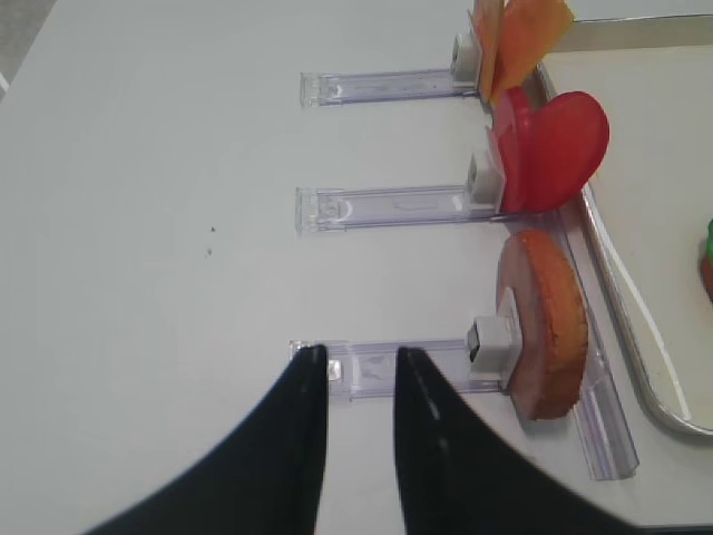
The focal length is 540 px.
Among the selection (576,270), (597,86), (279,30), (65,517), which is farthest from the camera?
(279,30)

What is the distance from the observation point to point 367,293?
0.343 meters

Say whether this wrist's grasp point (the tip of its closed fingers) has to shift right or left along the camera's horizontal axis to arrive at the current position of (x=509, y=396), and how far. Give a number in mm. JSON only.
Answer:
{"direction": "right", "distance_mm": 81}

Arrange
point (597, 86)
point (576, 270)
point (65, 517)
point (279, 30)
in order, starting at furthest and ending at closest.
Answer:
1. point (279, 30)
2. point (597, 86)
3. point (576, 270)
4. point (65, 517)

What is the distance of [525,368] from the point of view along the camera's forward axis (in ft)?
0.864

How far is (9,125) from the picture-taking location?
45.7 centimetres

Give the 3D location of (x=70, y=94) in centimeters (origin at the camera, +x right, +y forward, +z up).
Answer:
(-24.8, 47.6, 12.8)

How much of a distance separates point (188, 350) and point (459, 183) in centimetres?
21.1

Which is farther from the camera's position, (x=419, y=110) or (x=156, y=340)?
(x=419, y=110)

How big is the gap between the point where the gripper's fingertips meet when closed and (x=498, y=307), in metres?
0.200

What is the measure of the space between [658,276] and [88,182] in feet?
1.307

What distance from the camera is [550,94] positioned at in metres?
0.405

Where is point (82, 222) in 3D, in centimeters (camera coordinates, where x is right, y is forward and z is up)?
(-19.7, 39.5, 1.4)

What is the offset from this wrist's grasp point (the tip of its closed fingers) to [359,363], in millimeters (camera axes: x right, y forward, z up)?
(0, 195, -43)

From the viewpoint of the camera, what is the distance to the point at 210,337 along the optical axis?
1.101ft

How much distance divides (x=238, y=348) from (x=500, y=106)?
0.220 m

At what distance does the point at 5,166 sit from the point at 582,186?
1.390 ft

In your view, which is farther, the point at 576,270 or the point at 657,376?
the point at 576,270

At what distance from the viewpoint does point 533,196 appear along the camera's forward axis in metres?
0.333

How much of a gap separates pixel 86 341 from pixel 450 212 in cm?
24.8

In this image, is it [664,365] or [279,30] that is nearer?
[664,365]

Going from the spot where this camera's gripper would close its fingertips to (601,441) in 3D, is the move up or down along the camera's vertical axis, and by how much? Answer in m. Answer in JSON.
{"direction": "down", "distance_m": 0.073}

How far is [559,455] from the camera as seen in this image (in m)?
0.279

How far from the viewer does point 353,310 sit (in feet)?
1.105

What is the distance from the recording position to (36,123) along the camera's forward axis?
45.7 cm

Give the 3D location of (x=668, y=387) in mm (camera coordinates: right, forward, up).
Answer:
(165, 292, -77)

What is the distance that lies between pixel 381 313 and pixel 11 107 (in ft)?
1.225
